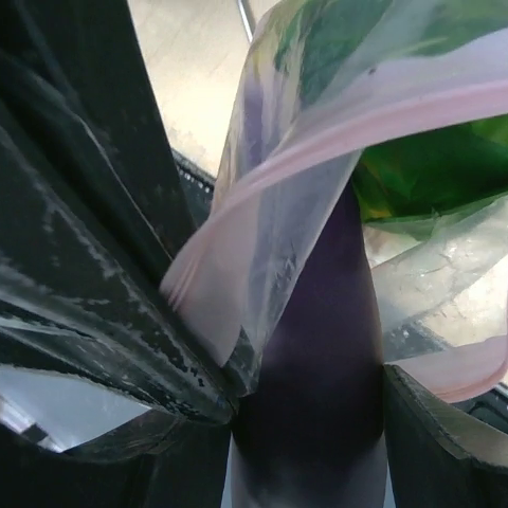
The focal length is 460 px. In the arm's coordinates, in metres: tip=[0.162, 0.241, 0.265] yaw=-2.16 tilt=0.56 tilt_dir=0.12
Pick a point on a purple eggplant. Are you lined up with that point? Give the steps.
Purple eggplant: at (316, 319)
Spot straight below the gripper: (308, 372)
Error right in the image ≈ 0.013 m
Error up in the image ≈ 0.031 m
Image right, in the arm's axes = (cos(yaw), sin(yaw)) = (cos(-2.16), sin(-2.16)) = (-0.556, -0.831)
Image up, in the arm's axes = (-sin(yaw), cos(yaw)) = (0.831, -0.556)
Move = error right · image right + error up · image up = 0.013 · (-0.556, -0.831) + 0.031 · (0.831, -0.556) = (0.019, -0.028) m
Target = tip + move = (0.162, 0.241) + (0.019, -0.028) = (0.181, 0.213) m
Length of the move = √(0.019² + (-0.028)²) = 0.034 m
Lined up (within 0.02 m)? 0.034 ≥ 0.02, so no
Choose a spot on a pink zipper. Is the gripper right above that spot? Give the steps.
Pink zipper: at (411, 95)
Spot straight below the gripper: (308, 372)
Error right in the image ≈ 0.038 m
Error up in the image ≈ 0.082 m
Image right, in the arm's axes = (cos(yaw), sin(yaw)) = (cos(-2.16), sin(-2.16)) = (-0.556, -0.831)
Image up, in the arm's axes = (-sin(yaw), cos(yaw)) = (0.831, -0.556)
Move = error right · image right + error up · image up = 0.038 · (-0.556, -0.831) + 0.082 · (0.831, -0.556) = (0.047, -0.077) m
Target = tip + move = (0.162, 0.241) + (0.047, -0.077) = (0.209, 0.164) m
Length of the move = √(0.047² + (-0.077)²) = 0.090 m
Lined up (within 0.02 m)? 0.090 ≥ 0.02, so no
